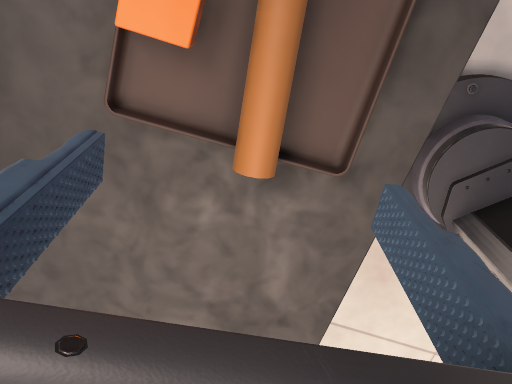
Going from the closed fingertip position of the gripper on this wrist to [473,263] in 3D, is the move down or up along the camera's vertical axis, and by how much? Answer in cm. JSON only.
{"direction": "down", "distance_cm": 2.8}

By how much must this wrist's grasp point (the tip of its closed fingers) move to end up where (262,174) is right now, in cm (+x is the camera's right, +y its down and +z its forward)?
(1.0, -0.8, 10.3)

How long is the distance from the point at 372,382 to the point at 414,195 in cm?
118.1

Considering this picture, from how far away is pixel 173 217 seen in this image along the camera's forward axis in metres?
0.378

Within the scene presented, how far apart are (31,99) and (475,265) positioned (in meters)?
0.324

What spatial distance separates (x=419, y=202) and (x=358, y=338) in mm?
523

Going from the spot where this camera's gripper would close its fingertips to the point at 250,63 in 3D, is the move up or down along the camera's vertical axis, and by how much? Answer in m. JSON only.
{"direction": "up", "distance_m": 0.080}

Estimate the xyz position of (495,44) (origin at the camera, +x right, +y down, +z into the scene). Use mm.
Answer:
(580, -357, 1080)

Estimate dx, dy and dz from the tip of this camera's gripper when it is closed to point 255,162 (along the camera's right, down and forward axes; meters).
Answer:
(0.005, -0.016, 0.099)

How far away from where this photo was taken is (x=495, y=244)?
0.952 meters

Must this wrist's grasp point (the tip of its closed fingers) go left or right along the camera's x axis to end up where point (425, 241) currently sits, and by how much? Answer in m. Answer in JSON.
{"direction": "right", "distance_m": 0.066}

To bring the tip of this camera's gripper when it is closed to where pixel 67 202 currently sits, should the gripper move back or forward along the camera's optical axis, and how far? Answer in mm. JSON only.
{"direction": "back", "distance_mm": 47}

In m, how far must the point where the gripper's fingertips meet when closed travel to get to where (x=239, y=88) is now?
0.145

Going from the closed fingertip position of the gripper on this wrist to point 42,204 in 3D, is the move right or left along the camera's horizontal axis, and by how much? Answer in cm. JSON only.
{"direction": "left", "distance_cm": 6.2}

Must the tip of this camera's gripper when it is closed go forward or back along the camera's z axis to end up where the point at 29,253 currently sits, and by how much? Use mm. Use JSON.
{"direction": "back", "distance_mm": 71}

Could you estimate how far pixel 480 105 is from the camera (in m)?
1.092

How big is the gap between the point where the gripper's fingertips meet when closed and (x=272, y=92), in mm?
104

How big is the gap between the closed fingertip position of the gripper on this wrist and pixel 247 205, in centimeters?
16.7

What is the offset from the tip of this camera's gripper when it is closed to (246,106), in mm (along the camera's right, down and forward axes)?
(-1, -53, 92)

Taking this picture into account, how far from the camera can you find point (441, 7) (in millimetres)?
315
